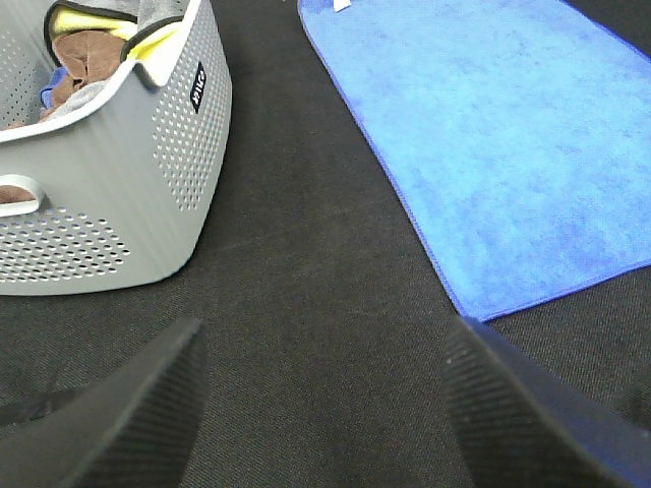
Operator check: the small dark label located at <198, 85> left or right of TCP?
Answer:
left
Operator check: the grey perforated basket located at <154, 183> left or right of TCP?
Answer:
left
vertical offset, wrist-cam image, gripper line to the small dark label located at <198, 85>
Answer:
2.4 centimeters up
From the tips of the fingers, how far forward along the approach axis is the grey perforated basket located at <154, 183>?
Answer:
approx. 27.0 centimeters
